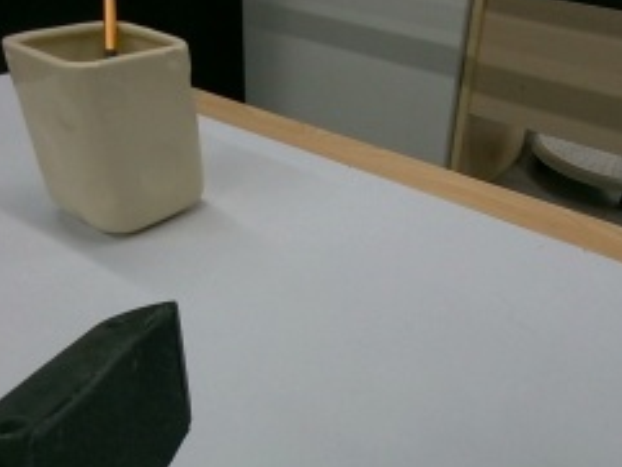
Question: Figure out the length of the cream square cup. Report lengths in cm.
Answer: 13.5

